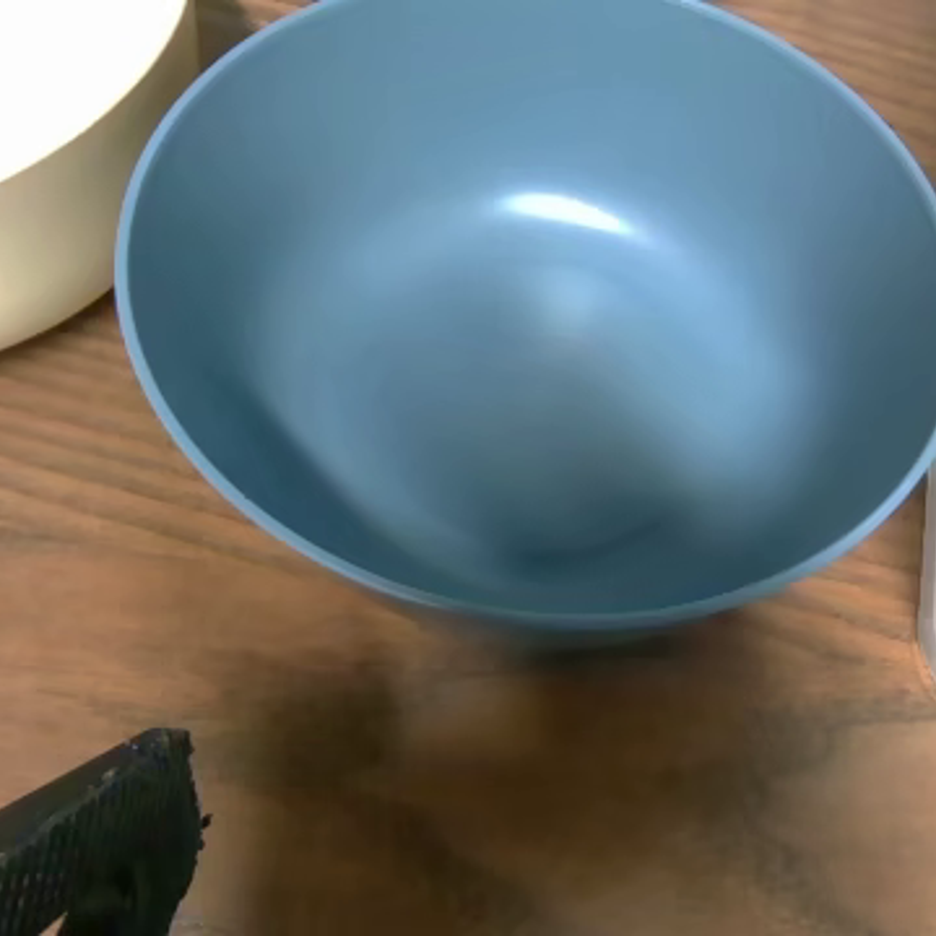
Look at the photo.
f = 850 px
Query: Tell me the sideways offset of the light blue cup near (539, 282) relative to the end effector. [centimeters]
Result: 1.2 centimeters left
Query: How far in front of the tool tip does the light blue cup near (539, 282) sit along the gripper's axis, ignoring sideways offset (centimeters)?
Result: 16.8 centimeters
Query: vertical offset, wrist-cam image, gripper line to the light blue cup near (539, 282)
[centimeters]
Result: 1.4 centimeters up
